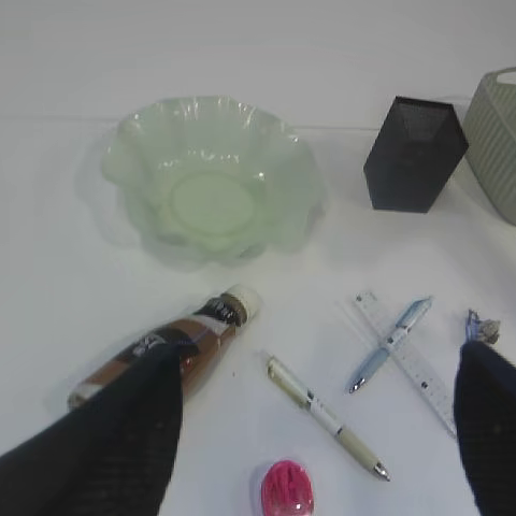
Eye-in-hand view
How far forward must the end effector still travel before its fingertips come level with the pen @ [281, 375] (centimeters)?
Answer:
28.7 cm
What's the planar correction from the current tool axis to the pink sharpener @ [285, 488] (centimeters)?
Answer:
left 2.2 cm, then down 24.4 cm
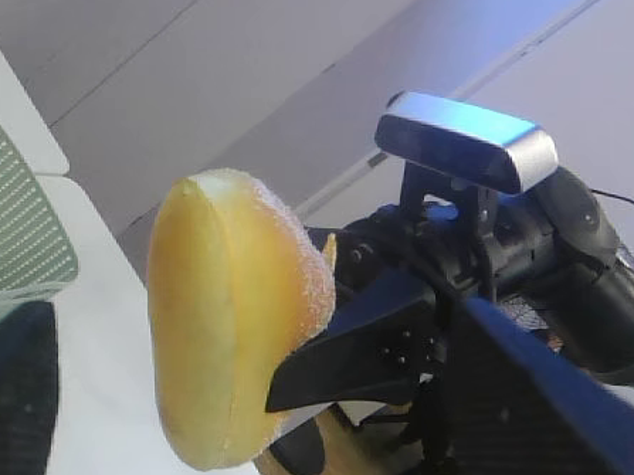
How far forward must the end effector still travel before its fingertips come level with the bread @ [241, 287] (centimeters)?
Answer:
11.8 cm
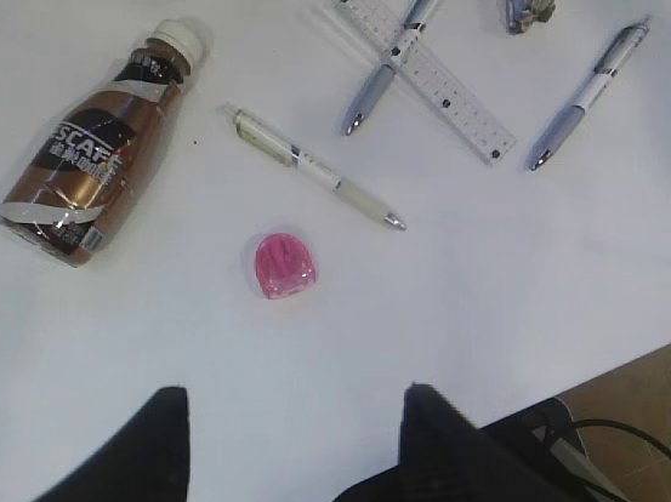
How far forward must the end effector still travel before its fingertips come level with the ruler @ [481, 127] (centimeters)?
Answer:
33.0 cm
